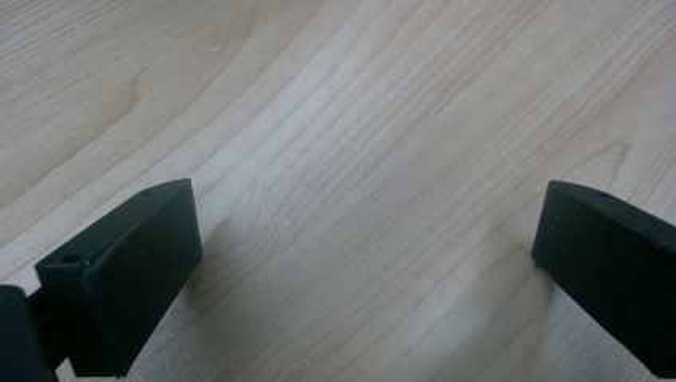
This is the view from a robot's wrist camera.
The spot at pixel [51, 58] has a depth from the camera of 0.15m.
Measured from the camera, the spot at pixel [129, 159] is 0.14m away.
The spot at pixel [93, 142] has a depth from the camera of 0.14m.
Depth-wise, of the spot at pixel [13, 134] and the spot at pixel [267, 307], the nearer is the spot at pixel [267, 307].
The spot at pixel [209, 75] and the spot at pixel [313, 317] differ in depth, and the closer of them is the spot at pixel [313, 317].
